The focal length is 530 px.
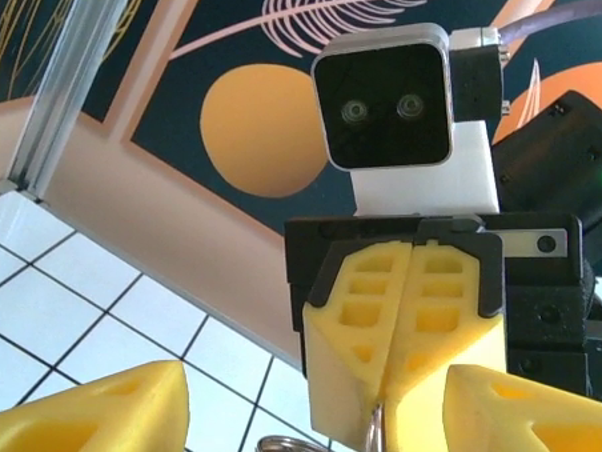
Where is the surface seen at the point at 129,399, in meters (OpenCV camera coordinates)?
(-0.025, 0.025, 0.077)

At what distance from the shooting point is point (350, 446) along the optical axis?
0.124m

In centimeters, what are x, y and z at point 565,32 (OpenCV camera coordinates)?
(29.8, -21.8, 57.4)

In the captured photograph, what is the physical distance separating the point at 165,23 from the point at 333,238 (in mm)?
550

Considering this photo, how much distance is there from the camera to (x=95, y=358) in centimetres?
54.5

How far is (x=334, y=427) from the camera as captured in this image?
13.0cm

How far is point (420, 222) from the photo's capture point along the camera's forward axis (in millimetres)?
181

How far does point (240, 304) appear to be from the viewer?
77.0 cm

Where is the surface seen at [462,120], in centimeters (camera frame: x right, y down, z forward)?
(5.4, -3.5, 17.3)

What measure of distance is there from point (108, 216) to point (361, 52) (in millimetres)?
671

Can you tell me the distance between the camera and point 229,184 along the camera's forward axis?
71.5cm

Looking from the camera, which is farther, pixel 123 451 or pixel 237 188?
pixel 237 188

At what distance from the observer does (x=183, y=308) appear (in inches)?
26.66

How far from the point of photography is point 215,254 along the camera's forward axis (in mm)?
754

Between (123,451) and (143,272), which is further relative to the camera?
(143,272)

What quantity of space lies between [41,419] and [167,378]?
0.018 metres

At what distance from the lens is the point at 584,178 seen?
0.226m

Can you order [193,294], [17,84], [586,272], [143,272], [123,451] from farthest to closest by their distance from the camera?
1. [193,294]
2. [143,272]
3. [17,84]
4. [586,272]
5. [123,451]

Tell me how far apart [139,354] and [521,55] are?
545mm

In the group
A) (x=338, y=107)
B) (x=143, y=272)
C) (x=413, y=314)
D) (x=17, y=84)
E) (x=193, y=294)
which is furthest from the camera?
(x=193, y=294)

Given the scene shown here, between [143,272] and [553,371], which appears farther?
[143,272]

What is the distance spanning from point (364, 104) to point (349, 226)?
4.3cm

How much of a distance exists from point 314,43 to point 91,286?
0.390 m
